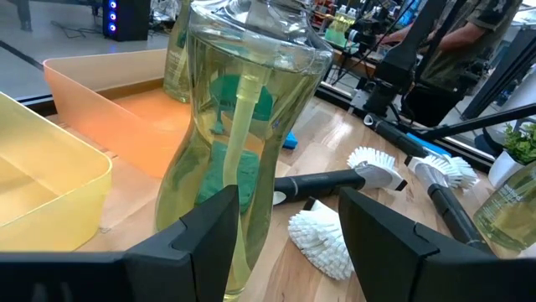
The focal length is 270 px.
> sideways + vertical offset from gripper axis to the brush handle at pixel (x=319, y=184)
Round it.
Go 2 inches right and 4 inches down.
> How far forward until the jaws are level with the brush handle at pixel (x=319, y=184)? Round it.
It's 8 inches.
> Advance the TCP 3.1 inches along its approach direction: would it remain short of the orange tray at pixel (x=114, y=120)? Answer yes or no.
Yes
